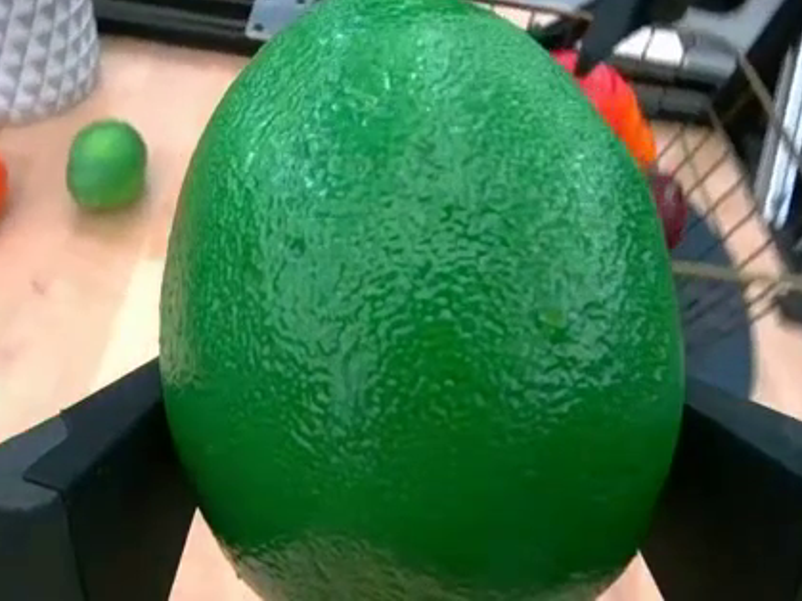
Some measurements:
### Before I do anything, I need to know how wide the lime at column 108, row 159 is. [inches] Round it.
2 inches.

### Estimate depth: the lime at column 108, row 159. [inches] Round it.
15 inches.

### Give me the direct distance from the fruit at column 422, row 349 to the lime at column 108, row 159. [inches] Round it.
15 inches.

